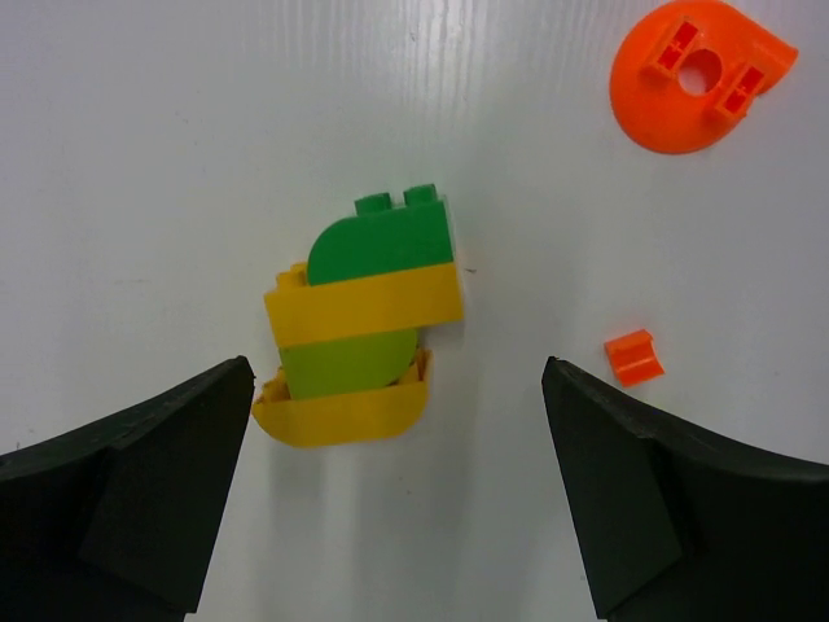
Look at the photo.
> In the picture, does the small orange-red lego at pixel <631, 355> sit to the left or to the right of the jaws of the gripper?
right
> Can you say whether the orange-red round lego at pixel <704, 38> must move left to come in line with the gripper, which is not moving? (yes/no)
yes
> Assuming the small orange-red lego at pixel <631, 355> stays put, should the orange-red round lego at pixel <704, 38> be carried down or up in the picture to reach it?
down
